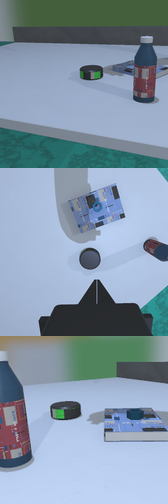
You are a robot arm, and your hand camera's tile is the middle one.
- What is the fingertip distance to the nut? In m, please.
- 0.326m.
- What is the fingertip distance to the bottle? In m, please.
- 0.289m.
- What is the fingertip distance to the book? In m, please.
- 0.324m.
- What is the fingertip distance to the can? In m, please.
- 0.302m.
